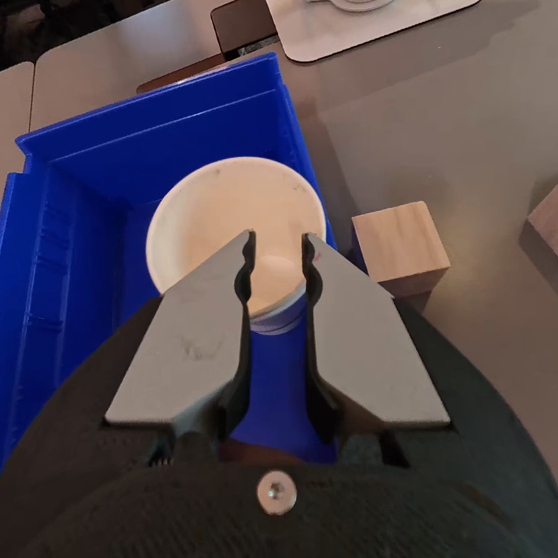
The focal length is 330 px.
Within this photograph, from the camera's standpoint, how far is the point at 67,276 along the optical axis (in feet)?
0.849

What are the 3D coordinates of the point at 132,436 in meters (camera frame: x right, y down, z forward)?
(-0.027, 0.029, 0.062)

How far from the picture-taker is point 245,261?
110mm

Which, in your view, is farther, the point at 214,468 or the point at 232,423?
the point at 232,423

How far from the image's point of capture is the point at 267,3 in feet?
1.323

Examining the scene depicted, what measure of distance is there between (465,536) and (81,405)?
0.069 meters

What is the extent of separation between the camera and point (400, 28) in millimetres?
342

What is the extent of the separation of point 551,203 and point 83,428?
28.8cm

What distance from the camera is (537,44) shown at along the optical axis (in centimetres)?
30.4

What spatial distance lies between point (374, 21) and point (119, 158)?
0.316 meters

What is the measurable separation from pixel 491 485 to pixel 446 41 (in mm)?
416

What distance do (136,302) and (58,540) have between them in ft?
0.882

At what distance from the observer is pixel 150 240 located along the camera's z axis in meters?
0.151

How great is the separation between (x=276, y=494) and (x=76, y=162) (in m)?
0.310

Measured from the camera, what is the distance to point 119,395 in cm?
6.9

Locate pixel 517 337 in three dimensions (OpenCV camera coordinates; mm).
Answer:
(164, 40, 227)

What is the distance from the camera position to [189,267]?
0.165 meters

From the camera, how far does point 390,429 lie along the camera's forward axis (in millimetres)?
64

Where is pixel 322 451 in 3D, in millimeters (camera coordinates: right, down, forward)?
(29, 116, 228)
